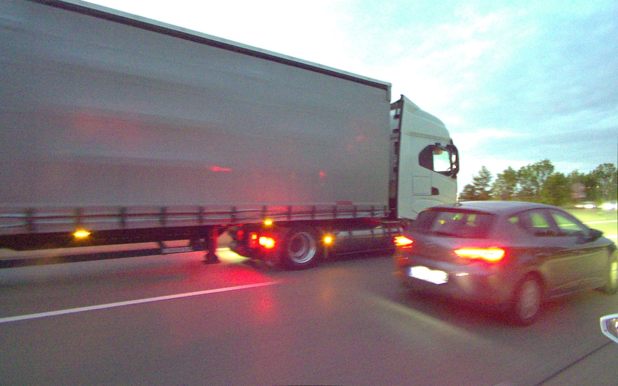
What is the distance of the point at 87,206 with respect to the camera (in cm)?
442

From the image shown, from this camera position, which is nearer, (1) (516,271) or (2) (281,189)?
(1) (516,271)

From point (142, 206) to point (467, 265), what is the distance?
4435 millimetres

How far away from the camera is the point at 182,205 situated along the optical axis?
5.08 meters

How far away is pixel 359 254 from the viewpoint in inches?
114

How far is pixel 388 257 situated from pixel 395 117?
5.59 metres

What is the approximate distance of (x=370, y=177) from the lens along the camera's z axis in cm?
718

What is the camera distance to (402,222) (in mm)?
3094

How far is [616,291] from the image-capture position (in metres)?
5.22

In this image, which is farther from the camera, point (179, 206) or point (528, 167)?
point (528, 167)

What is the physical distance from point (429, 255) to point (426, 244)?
4.1 inches

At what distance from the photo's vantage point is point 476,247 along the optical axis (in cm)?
328

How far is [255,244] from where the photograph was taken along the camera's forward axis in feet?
19.0

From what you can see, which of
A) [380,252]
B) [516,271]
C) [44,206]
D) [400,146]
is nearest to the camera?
[380,252]

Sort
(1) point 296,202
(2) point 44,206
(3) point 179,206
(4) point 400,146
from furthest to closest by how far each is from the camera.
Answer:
1. (4) point 400,146
2. (1) point 296,202
3. (3) point 179,206
4. (2) point 44,206

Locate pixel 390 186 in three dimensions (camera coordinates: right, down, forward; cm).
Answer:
(188, -20, 754)

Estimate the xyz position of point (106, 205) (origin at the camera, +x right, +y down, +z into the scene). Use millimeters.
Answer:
(-2941, 141, 4538)

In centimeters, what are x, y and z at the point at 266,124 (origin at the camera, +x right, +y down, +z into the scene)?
(-82, -126, 581)

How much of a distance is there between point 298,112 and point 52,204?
4081 millimetres

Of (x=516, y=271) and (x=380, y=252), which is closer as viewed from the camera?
(x=380, y=252)

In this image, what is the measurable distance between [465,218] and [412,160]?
4.65 meters

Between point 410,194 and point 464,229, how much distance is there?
15.1 ft

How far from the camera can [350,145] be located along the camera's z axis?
6.86 metres
